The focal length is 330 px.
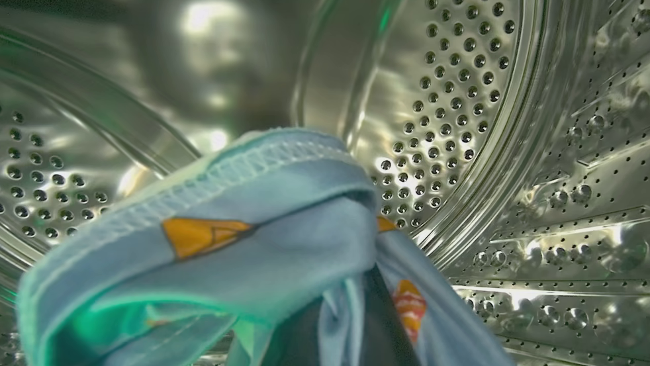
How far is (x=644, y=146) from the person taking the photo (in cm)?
18.2

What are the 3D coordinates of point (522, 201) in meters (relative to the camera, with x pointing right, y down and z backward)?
(0.166, 0.016, -0.260)

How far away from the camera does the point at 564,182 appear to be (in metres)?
0.229

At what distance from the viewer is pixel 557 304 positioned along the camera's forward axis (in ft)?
0.678

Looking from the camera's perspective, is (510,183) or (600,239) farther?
(510,183)

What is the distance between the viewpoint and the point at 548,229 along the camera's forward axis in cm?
23.3

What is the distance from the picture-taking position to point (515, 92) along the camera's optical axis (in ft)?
0.835

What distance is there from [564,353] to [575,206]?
0.100m

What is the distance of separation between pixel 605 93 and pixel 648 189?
73mm

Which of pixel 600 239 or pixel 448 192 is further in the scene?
pixel 448 192

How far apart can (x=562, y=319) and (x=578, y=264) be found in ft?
0.127

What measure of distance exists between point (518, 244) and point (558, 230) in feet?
0.111

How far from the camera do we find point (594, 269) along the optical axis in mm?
195

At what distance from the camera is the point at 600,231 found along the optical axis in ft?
0.649

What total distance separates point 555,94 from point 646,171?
8.9cm

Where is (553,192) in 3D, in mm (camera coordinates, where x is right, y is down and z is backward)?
(175, 8, -235)

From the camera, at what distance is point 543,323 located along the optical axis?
208 millimetres

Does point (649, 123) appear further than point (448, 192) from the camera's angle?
No

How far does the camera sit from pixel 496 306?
0.799 feet

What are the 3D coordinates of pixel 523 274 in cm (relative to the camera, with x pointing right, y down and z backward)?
(15.3, 7.1, -23.7)

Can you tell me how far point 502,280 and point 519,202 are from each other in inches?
2.64
